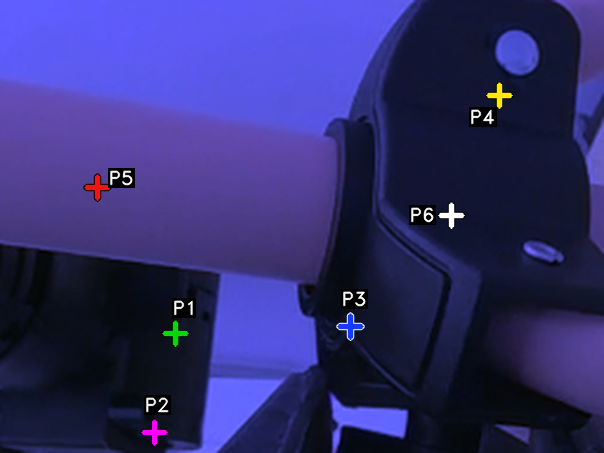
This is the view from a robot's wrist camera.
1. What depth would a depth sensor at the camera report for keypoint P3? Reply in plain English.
It's 4.8 inches away.
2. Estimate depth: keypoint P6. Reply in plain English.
The camera is 4.4 inches from keypoint P6.
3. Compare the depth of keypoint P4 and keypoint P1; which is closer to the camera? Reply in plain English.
Keypoint P4 sits closer.
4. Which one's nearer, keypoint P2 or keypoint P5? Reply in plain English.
The nearer one is keypoint P5.
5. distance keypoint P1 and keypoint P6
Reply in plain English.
Close to 8.6 inches.
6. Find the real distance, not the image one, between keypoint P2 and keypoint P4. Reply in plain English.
Roughly 8.5 inches in a straight line.
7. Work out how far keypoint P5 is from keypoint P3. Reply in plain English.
About 1.3 inches apart.
